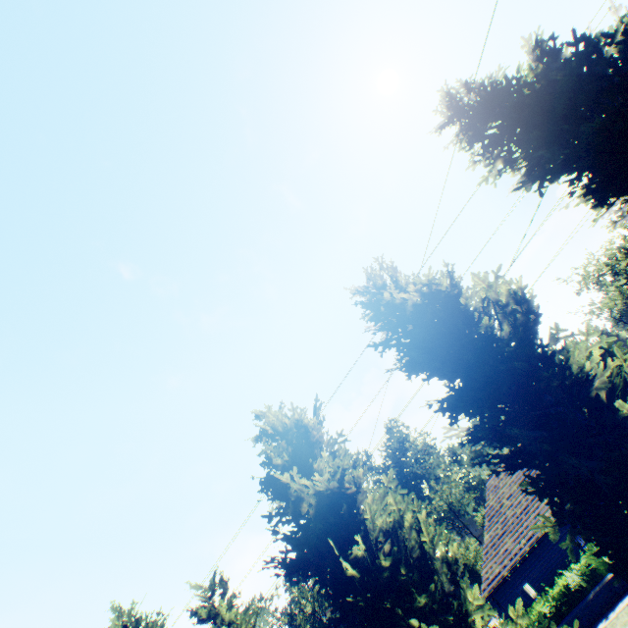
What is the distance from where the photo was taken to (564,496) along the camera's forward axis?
527cm

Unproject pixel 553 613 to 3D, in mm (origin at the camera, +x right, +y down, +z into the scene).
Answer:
(13455, 16811, 17609)

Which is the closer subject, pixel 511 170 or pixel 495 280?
pixel 495 280

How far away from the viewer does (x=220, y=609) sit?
31.8 ft

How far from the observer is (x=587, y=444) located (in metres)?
5.31

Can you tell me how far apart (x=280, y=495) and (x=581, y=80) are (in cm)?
1129

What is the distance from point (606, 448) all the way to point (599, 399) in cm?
82

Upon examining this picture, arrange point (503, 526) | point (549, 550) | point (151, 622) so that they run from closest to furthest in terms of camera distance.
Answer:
point (151, 622), point (549, 550), point (503, 526)

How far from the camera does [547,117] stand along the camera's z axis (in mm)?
7215

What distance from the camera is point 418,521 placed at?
23.9ft

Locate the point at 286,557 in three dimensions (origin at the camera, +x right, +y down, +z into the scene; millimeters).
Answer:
(-663, 5785, 7449)

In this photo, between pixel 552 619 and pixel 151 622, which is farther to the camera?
pixel 552 619

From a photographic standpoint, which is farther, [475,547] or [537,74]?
[475,547]

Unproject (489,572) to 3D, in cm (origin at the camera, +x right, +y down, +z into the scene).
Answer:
(1227, 1812, 2200)

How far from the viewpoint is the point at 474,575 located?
143 ft

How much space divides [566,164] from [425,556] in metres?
9.24

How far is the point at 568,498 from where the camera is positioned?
18.1 feet

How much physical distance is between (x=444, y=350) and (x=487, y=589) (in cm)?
2476

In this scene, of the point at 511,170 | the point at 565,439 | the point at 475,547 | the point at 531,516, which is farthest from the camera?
the point at 475,547

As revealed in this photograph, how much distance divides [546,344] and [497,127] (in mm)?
5175

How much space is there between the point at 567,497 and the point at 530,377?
2.17m

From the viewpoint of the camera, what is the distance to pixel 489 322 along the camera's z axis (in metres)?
6.16

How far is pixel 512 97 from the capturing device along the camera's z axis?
289 inches
